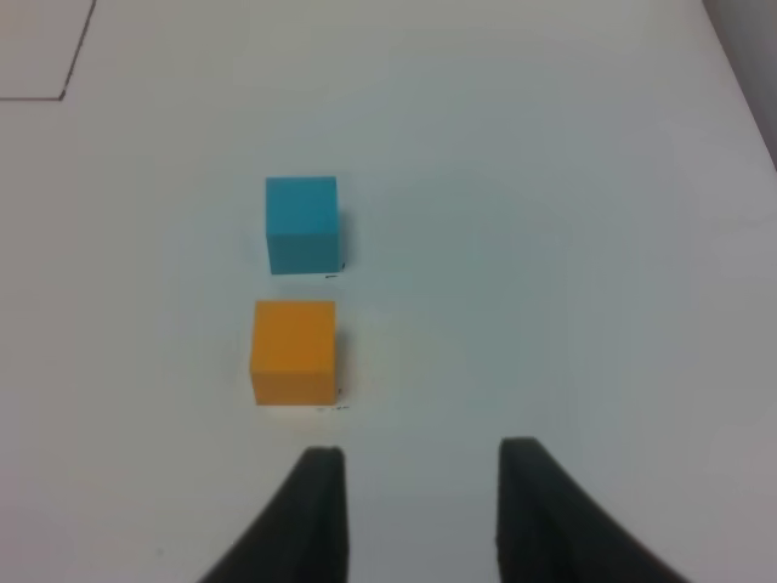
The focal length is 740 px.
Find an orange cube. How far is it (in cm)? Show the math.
Position in the image: (293, 355)
Endpoints: (293, 301), (293, 403)
Span in the image = 403 - 301 = 102 px
Physical span ≈ 5.3 cm
Depth = focal length × physical span / span in the image = 740 × 5.3 / 102 = 38.5 cm
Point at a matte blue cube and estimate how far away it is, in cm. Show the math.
Position in the image: (304, 221)
Endpoints: (301, 178), (304, 272)
Span in the image = √((304 - 301)² + (272 - 178)²) = 94 px
Physical span ≈ 5.5 cm
Depth = focal length × physical span / span in the image = 740 × 5.5 / 94 = 43.3 cm
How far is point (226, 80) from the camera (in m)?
0.53
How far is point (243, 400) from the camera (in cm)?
39.0
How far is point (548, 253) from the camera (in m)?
0.46
